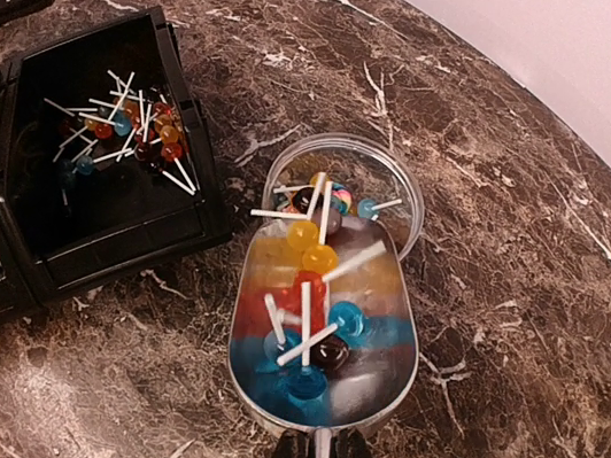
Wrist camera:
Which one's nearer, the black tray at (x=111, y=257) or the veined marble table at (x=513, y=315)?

the black tray

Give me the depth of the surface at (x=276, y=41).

39.4 centimeters

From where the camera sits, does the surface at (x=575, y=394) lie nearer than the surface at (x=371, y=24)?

yes

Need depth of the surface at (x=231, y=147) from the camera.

32.2 centimeters

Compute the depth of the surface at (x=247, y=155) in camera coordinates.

32.0 centimeters

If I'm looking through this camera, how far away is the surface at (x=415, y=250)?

30.1 centimeters

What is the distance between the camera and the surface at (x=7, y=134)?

18.1 centimeters

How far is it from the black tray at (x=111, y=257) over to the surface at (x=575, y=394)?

36.5 centimeters

